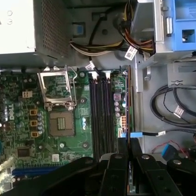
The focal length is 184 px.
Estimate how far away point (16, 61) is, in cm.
22.3
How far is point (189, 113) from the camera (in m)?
0.284
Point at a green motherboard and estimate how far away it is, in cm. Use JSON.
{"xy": [27, 113], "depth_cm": 30.6}
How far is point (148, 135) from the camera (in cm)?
32.0
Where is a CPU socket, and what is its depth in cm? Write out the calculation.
Pixel: (61, 123)
Endpoints: (49, 123), (73, 123)
Size in pixels = 73 − 49 = 24 px
Physical size ≈ 4.0 cm
Distance = focal length × physical size ÷ size in pixels = 184 × 4.0 ÷ 24 = 30.7 cm
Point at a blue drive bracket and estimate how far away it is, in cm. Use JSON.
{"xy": [194, 12], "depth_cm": 15.2}
